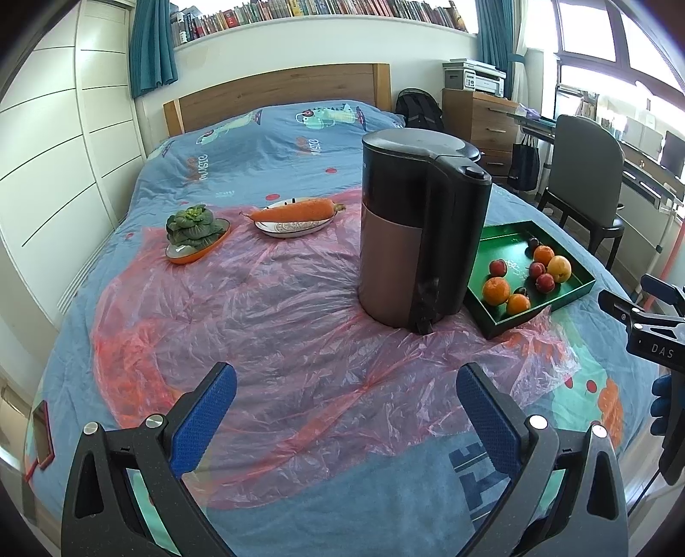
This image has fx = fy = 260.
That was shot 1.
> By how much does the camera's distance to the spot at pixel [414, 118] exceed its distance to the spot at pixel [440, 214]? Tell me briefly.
Roughly 123.6 cm.
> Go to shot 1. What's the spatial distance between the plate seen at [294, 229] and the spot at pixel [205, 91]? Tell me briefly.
~156.9 cm
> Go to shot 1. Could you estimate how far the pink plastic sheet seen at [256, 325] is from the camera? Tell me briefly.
36.2 cm, roughly.
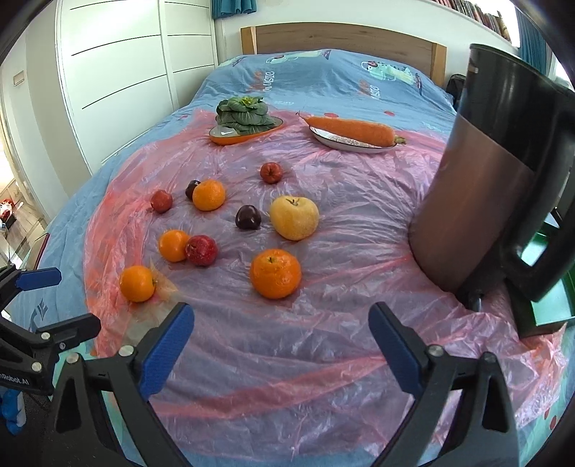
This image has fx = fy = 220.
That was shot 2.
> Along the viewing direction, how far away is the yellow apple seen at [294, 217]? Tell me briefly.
About 22.3 cm.
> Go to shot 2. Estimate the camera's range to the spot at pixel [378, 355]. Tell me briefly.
Depth: 14.5 cm.
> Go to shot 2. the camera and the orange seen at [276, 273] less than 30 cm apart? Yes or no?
yes
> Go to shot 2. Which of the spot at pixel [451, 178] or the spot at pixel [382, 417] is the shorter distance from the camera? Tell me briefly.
The spot at pixel [382, 417] is closer.
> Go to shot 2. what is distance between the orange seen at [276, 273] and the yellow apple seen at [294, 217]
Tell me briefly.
Straight line: 6.7 cm.
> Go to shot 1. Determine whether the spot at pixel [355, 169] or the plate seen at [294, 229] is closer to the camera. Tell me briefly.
The nearer one is the plate seen at [294, 229].
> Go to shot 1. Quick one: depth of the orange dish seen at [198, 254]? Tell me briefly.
Maybe 49.5 cm.
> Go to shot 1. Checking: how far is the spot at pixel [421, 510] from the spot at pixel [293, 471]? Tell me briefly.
Somewhere around 13.6 cm.
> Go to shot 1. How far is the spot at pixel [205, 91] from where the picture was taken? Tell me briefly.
Close to 118.6 cm.
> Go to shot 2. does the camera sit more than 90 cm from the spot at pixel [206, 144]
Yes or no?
no
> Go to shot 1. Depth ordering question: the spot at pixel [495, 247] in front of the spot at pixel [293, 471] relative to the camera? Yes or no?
no
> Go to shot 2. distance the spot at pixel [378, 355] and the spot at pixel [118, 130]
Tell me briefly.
About 128.2 cm apart.
